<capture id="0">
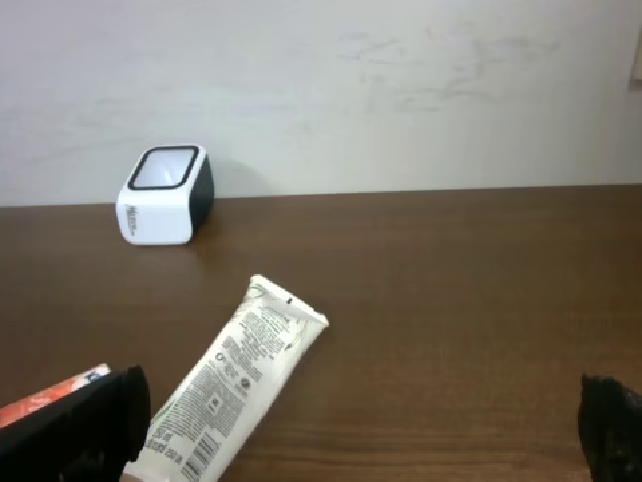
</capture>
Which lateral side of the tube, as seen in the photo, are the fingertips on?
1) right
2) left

1

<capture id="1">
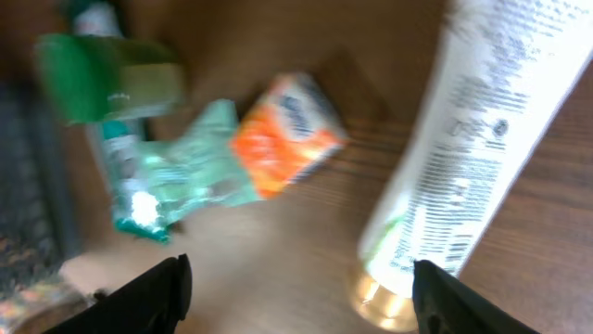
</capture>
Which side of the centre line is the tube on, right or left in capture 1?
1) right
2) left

1

